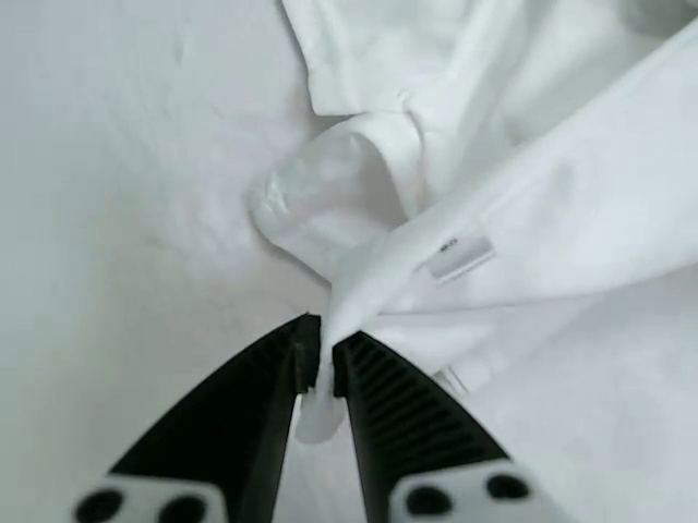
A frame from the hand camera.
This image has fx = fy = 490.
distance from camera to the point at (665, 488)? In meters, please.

It's roughly 0.174 meters from the lens.

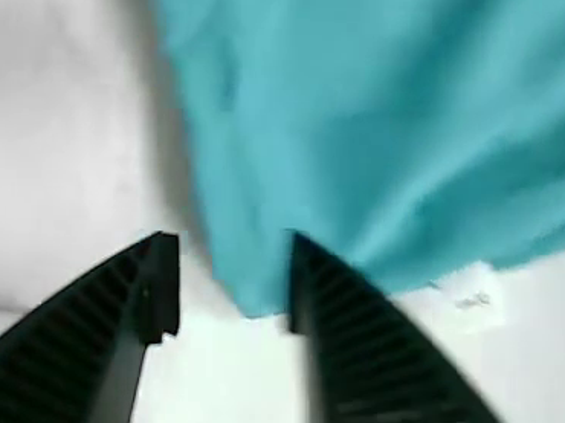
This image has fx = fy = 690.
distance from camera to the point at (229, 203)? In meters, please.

It's roughly 0.186 meters from the lens.

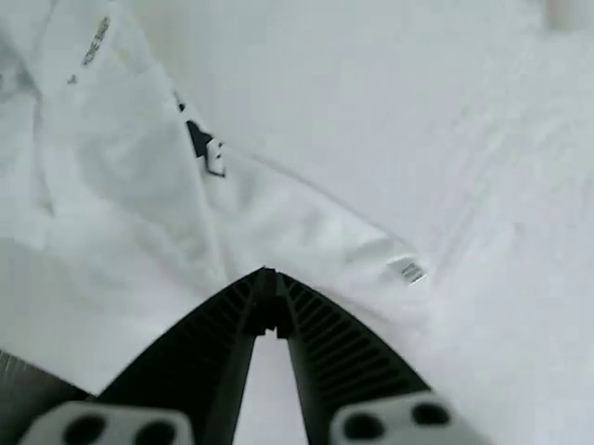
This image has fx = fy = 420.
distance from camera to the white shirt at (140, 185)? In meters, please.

It's roughly 0.239 meters from the lens.

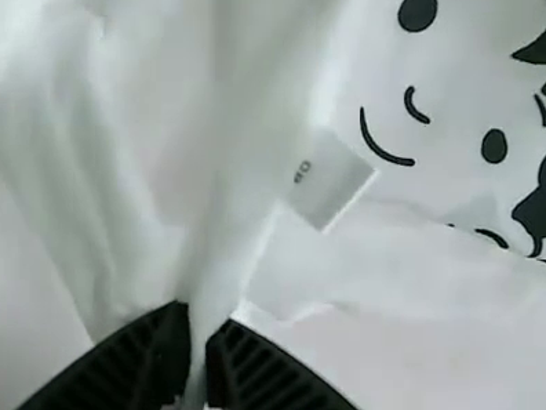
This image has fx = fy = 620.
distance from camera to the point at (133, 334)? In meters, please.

It's roughly 0.119 meters from the lens.

